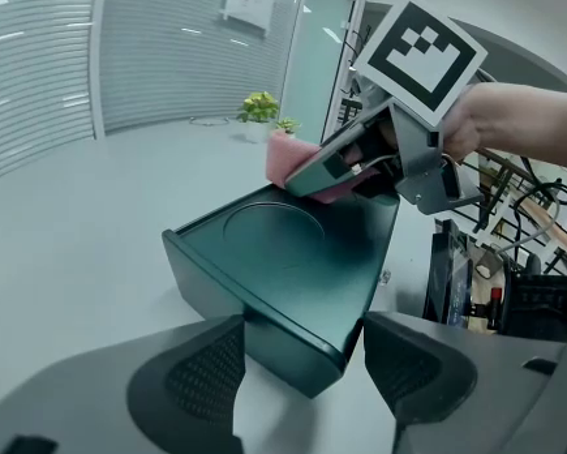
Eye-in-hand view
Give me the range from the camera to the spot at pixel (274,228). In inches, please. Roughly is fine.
about 6 inches
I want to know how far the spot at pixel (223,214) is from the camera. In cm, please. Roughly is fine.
about 16 centimetres
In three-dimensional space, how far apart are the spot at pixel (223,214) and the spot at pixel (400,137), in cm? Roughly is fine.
about 14 centimetres
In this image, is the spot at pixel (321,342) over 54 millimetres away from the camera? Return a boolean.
true
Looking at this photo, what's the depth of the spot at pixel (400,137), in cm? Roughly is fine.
about 10 centimetres
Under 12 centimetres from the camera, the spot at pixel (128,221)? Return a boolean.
false
